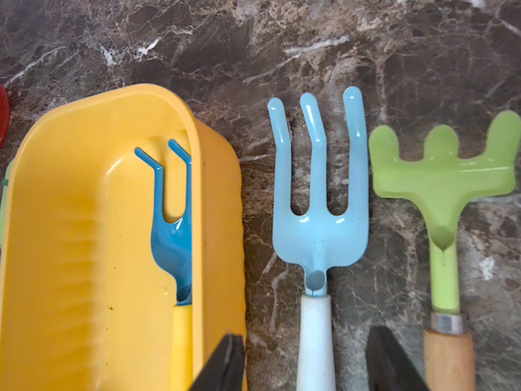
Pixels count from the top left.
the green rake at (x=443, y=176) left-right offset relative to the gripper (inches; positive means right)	+3.2
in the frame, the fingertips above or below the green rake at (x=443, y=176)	below
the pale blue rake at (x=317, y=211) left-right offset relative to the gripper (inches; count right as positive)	+0.5
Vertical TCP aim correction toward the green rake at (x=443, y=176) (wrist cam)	up
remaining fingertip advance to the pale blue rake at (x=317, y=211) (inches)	4.1
